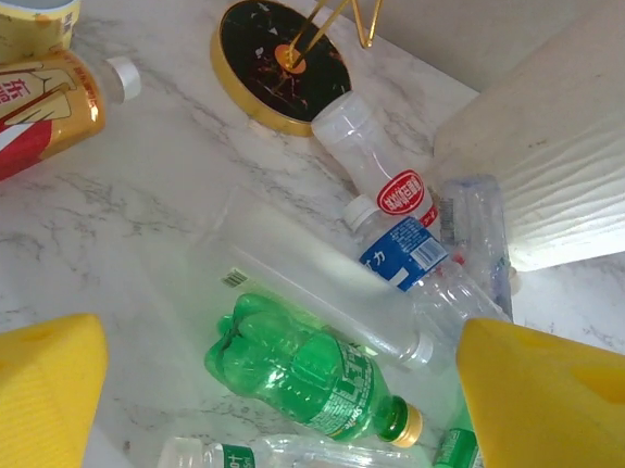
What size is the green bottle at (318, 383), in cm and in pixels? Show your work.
True size ≈ 16.0 cm
Endpoints: (220, 326), (415, 440)
Apparent size = √((415 − 220)² + (440 − 326)²) = 226 px
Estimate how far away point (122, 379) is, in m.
0.259
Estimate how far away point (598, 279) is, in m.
0.605
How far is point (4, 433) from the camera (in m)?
0.061
